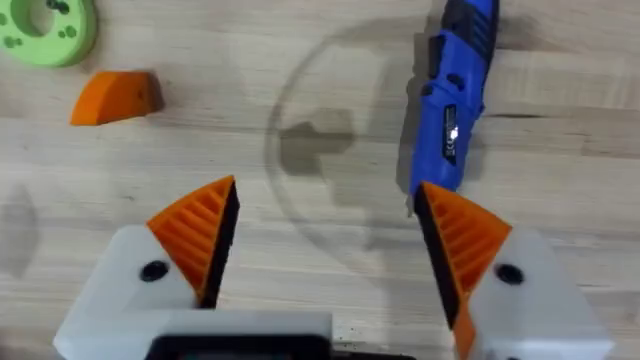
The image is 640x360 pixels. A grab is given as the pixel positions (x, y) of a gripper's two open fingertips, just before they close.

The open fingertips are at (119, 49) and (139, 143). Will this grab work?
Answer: No

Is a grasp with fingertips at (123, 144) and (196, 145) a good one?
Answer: No

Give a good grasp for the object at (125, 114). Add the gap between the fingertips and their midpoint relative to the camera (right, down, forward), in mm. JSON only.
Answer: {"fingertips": [[66, 60], [140, 140]], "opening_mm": 80, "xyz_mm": [-176, -58, 292]}

